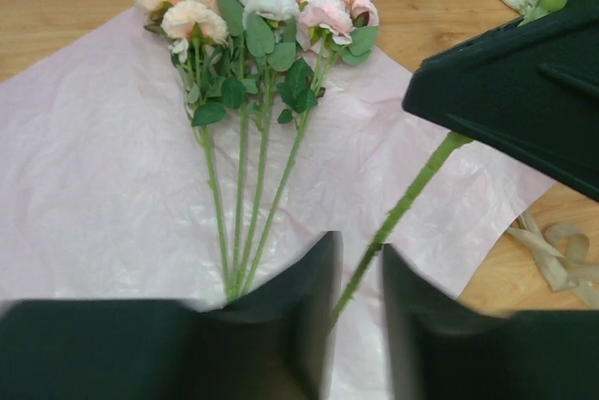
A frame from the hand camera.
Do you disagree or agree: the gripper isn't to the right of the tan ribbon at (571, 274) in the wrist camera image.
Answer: agree
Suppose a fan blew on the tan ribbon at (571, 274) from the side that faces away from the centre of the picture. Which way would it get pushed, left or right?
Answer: left
